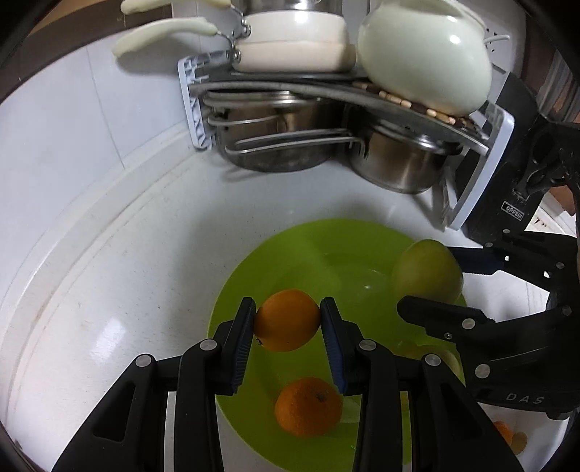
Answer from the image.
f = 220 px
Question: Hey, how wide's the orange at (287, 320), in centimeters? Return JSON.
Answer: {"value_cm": 3.5}

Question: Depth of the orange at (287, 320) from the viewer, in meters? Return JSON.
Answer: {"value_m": 0.104}

